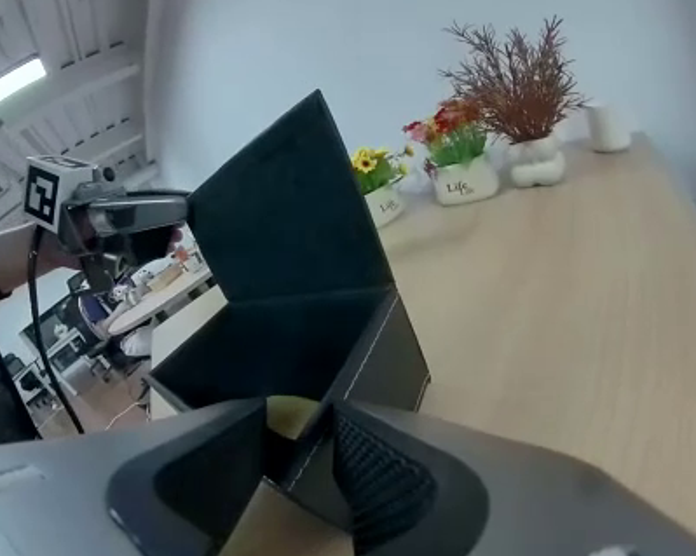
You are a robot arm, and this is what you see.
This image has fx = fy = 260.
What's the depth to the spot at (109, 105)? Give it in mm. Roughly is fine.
2197
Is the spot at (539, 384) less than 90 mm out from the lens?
No
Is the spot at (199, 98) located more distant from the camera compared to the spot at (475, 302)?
Yes
